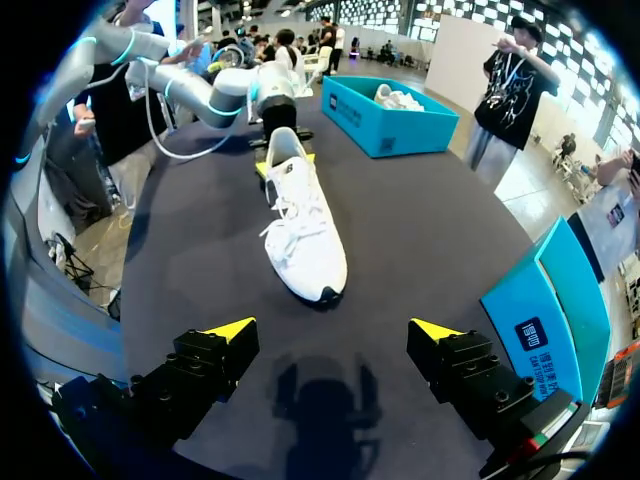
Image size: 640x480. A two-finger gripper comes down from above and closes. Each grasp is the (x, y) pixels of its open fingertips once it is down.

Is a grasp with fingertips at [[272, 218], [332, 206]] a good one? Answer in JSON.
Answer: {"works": true}

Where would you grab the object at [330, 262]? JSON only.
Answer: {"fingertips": [[273, 217], [332, 210]]}

